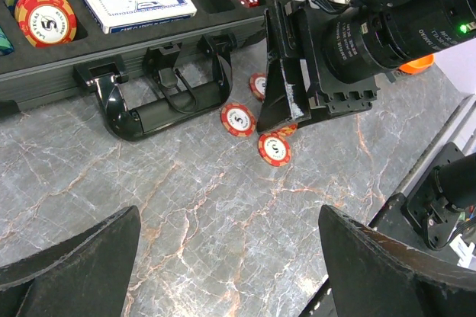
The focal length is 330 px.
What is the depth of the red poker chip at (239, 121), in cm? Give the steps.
Real size ~ 4.0 cm
Opposite edges: (224, 106), (251, 133)
Size in pixels = sqrt((251 - 224)**2 + (133 - 106)**2) = 38 px
Depth = focal length * real size / size in pixels = 330 * 4.0 / 38 = 34.7 cm
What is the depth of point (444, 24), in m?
0.199
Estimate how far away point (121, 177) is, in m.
0.269
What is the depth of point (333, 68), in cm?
26.7
